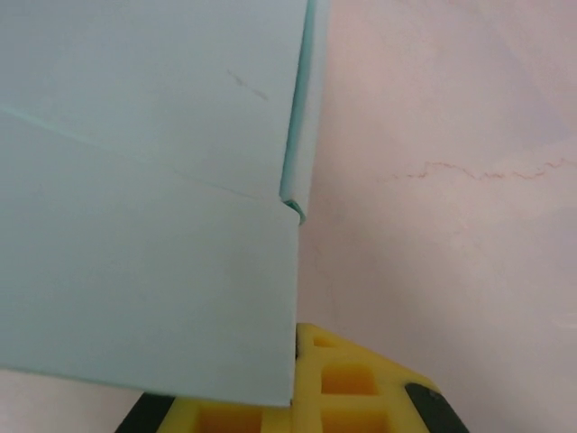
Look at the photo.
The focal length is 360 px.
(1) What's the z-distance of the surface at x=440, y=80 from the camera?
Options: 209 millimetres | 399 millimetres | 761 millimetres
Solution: 209 millimetres
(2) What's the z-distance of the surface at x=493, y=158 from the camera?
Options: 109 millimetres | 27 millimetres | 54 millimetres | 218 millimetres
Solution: 218 millimetres
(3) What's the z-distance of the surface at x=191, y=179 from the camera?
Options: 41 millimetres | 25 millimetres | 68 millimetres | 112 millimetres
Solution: 68 millimetres
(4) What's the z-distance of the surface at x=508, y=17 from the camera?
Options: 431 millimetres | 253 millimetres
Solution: 253 millimetres
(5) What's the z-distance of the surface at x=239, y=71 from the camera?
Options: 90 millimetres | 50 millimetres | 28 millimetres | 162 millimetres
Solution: 90 millimetres
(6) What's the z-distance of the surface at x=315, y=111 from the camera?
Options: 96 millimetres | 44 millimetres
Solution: 96 millimetres
